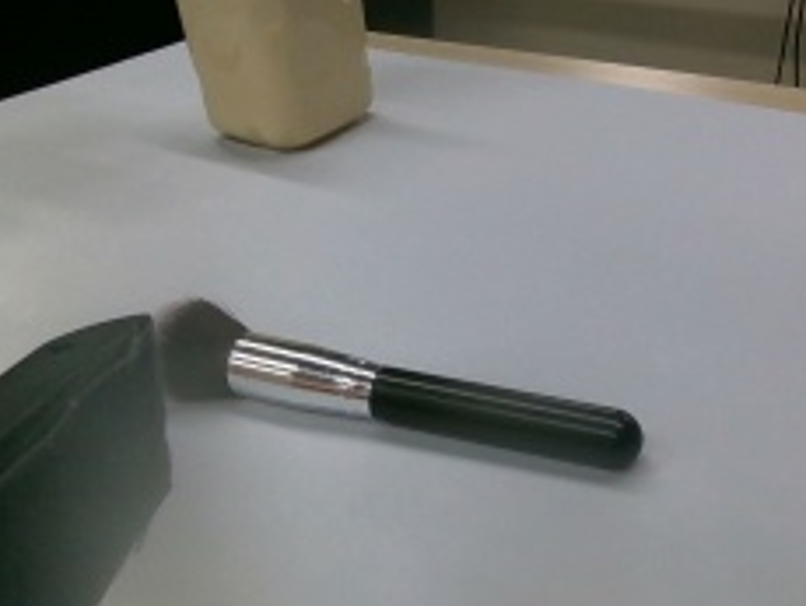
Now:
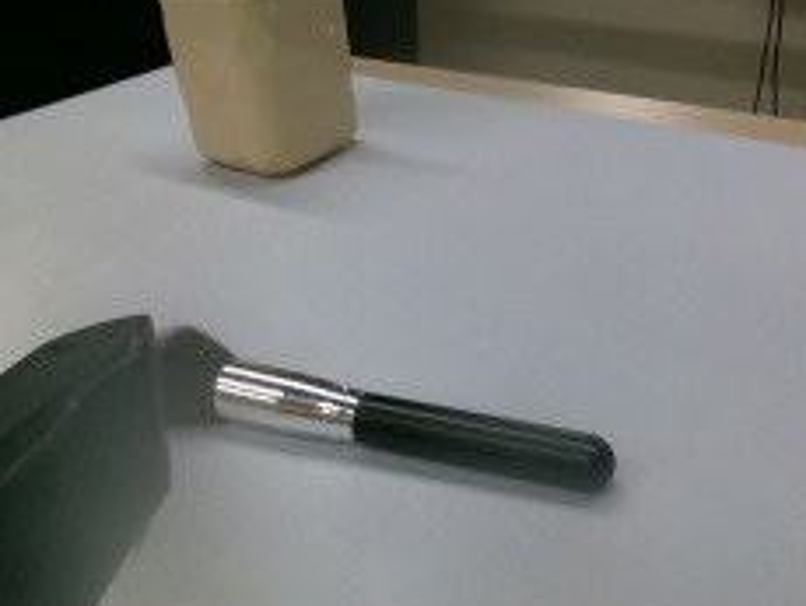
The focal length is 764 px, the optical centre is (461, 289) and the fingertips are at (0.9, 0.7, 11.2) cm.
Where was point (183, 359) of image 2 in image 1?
[196, 333]
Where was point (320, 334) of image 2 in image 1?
[336, 307]
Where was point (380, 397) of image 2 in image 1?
[399, 372]
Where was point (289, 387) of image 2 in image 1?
[304, 361]
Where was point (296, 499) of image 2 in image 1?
[312, 477]
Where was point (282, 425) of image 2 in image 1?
[298, 400]
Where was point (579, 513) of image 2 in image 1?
[605, 490]
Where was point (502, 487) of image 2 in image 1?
[525, 464]
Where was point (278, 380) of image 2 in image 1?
[293, 353]
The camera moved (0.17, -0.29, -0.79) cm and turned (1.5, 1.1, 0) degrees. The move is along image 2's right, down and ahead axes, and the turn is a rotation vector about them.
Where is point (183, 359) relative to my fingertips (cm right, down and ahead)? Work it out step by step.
In image 1: (196, 333)
Lens distortion: small
Without the rotation = (196, 333) rotated by (-1.5, -1.1, 0) degrees = (179, 353)
Disparity in y = 353 - 359 = -6 px, too small to triangulate
Depth by eye ~ 25.7 cm
Right of the camera = (x - centre x) * depth / focal length = (183 - 461) * 25.7 / 764 = -9.4 cm
Down from the camera = (y - centre y) * depth / focal length = (359 - 289) * 25.7 / 764 = 2.4 cm
Offset = (right, down, depth) - fingertips = (-9.4, 2.4, 25.7) - (0.9, 0.7, 11.2) = (-10.3, 1.7, 14.5) cm
Between the fingers? no
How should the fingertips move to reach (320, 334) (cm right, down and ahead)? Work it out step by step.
In image 1: (336, 307)
Lens distortion: small
Without the rotation = (336, 307) rotated by (-1.5, -1.1, 0) degrees = (321, 327)
Disparity in y = 327 - 334 = -7 px, too small to triangulate
Depth by eye ~ 30.2 cm
Right of the camera = (x - centre x) * depth / focal length = (320 - 461) * 30.2 / 764 = -5.6 cm
Down from the camera = (y - centre y) * depth / focal length = (334 - 289) * 30.2 / 764 = 1.8 cm
Offset = (right, down, depth) - fingertips = (-5.6, 1.8, 30.2) - (0.9, 0.7, 11.2) = (-6.5, 1.1, 19.0) cm
Between the fingers? no
